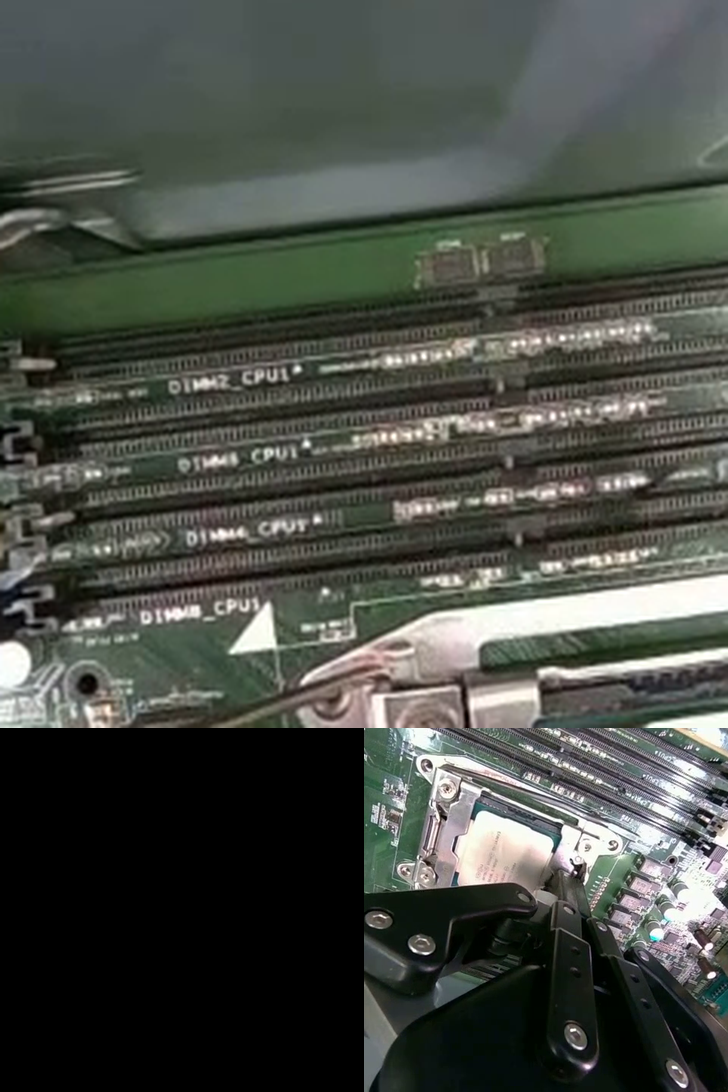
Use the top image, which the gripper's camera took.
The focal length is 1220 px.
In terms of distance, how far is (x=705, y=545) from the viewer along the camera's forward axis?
164mm

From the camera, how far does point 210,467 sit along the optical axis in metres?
0.164

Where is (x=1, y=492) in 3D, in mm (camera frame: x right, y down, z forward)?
(-45, 16, 154)

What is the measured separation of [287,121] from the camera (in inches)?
4.72

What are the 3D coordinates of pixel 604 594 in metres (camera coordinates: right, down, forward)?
(0.033, 0.031, 0.164)

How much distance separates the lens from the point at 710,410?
165mm

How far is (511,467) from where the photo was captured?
0.539 ft

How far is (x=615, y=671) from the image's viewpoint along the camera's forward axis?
16.2 centimetres

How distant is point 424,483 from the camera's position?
0.164m

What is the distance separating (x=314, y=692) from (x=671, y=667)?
48mm

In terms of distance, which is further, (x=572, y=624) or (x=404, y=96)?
(x=572, y=624)

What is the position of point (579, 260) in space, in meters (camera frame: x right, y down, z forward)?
(0.029, -0.014, 0.165)

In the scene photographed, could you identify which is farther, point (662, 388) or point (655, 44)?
point (662, 388)

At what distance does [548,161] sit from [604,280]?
0.025m

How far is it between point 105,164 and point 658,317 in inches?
3.03

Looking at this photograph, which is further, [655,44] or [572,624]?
[572,624]

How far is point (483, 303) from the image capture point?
16.5 cm

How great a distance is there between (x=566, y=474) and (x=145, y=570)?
5.8 cm

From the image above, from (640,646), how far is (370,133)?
8.1 centimetres

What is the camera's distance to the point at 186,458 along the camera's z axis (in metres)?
0.164

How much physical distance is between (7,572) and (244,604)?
0.032m
